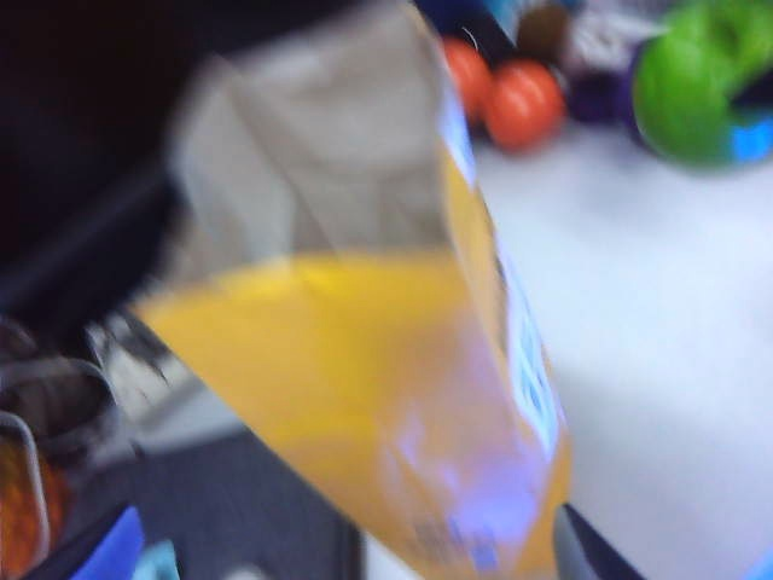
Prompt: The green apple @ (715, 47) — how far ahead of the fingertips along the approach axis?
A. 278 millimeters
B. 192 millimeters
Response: B. 192 millimeters

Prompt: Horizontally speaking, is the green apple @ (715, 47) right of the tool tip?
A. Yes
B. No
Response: A. Yes

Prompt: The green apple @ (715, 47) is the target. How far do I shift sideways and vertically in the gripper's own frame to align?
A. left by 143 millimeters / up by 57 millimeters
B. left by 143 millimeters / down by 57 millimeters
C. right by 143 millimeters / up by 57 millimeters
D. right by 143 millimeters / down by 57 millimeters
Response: C. right by 143 millimeters / up by 57 millimeters

